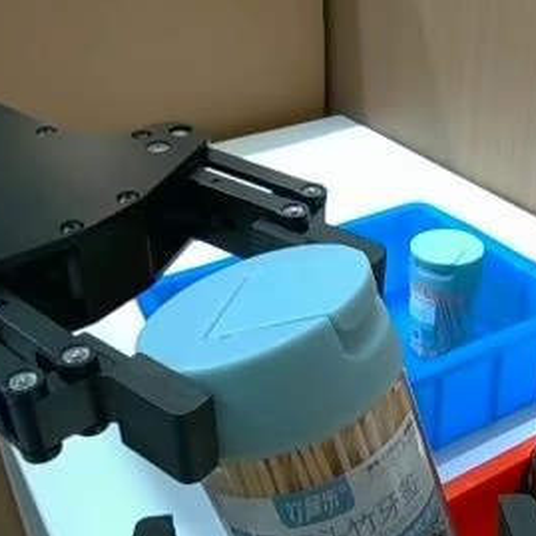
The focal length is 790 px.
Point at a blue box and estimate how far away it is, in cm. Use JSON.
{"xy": [485, 381], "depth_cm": 46.6}
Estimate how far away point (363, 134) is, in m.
0.912
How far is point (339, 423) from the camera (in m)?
0.141
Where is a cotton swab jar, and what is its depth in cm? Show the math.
Location: (325, 491)
Edges: (215, 510), (417, 414)
Apparent size = sqrt((417 - 215)^2 + (510 - 414)^2) = 224 px
Real size ≈ 4.4 cm
Distance from the camera = focal length * real size / apparent size = 790 * 4.4 / 224 = 15.5 cm
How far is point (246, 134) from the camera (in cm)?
92.8
